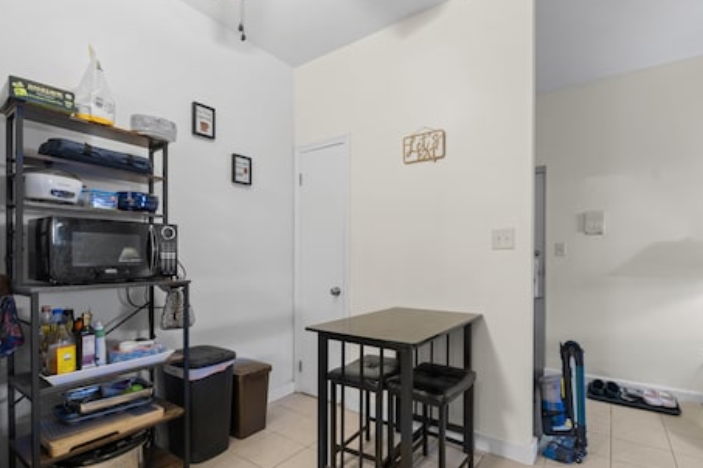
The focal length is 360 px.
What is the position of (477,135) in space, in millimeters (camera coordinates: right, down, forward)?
(792, -604, 2217)

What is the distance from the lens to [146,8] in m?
2.32

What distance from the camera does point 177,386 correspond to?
81.9 inches

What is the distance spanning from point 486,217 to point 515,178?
277mm

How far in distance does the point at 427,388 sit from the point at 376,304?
1.02m

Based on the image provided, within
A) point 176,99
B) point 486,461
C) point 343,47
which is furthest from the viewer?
point 343,47

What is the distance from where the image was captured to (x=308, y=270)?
307cm

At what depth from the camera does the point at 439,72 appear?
7.84 ft

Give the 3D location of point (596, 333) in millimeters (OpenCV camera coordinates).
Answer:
(2227, 908, 3070)

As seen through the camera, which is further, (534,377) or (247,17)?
(247,17)

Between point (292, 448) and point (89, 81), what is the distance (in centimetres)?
222

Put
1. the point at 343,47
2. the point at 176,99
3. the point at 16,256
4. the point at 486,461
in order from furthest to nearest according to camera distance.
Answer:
the point at 343,47
the point at 176,99
the point at 486,461
the point at 16,256

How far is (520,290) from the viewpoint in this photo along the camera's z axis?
1996 millimetres

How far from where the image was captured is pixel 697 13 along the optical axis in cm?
228

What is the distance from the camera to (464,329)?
214 cm

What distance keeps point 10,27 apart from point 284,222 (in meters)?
1.84

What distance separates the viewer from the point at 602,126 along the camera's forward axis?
124 inches

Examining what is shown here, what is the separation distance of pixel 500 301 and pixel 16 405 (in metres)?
2.45

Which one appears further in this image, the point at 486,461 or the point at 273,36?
the point at 273,36

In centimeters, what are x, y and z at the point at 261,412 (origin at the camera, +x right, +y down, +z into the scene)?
(-59, 122, 242)

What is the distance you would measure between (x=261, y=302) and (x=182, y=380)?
0.89m

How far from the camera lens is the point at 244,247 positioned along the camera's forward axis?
2.76 meters

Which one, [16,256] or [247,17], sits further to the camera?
[247,17]
